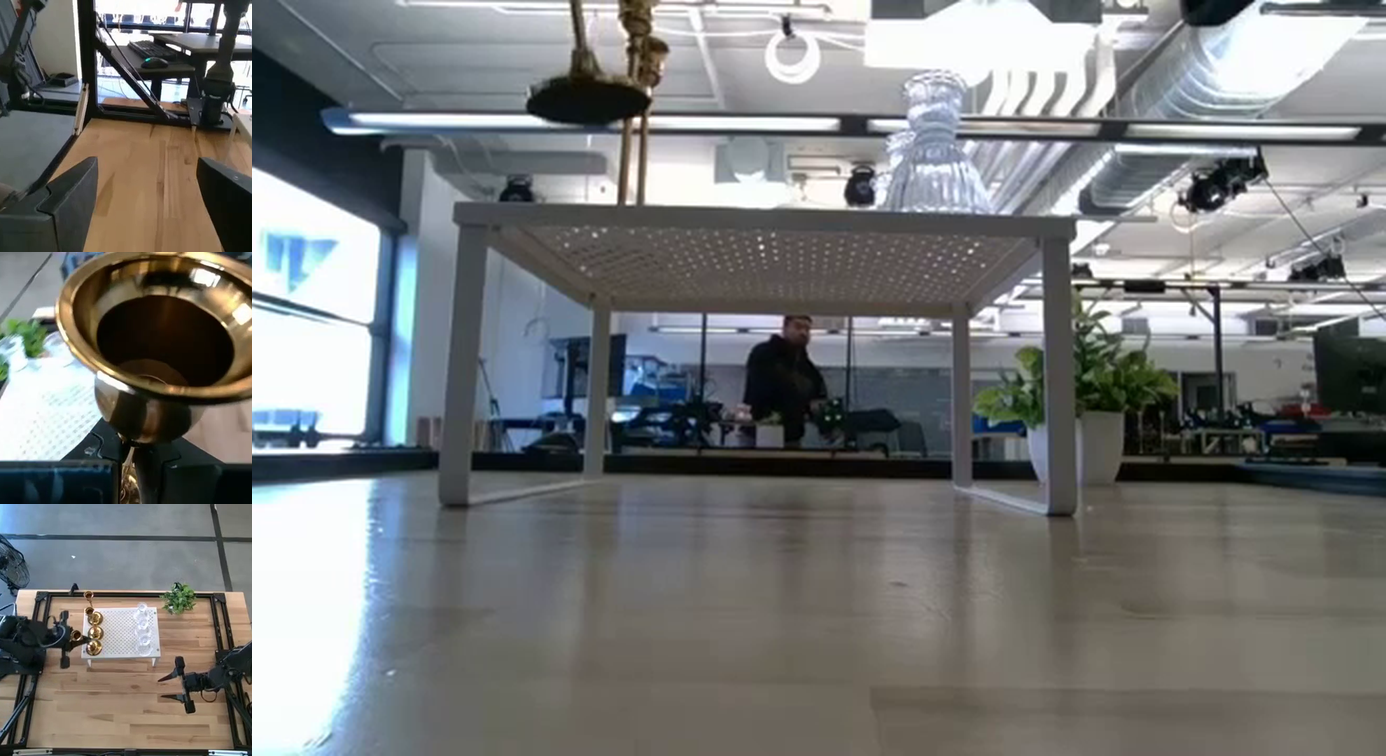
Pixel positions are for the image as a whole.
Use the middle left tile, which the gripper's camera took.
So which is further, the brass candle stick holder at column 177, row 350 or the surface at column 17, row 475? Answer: the brass candle stick holder at column 177, row 350
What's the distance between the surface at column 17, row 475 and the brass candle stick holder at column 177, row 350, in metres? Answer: 0.075 metres
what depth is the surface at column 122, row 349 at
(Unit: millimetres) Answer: 92 millimetres
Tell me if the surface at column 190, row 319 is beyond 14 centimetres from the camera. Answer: nope
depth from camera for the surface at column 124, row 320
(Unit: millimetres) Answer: 89 millimetres
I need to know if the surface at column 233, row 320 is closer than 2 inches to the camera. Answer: nope
